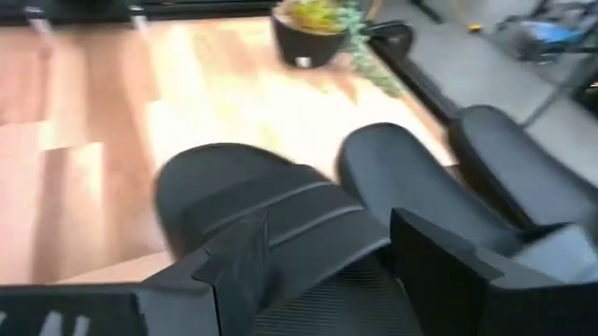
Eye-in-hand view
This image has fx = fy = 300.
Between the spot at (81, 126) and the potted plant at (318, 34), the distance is 10 inches.
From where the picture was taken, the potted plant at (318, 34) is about 14 inches away.
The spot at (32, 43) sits 14 inches from the camera.
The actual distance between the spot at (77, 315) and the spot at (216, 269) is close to 1 inch.
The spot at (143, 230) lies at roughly 9 inches from the camera.
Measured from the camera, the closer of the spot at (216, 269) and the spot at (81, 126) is the spot at (216, 269).
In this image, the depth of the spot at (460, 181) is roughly 9 inches.
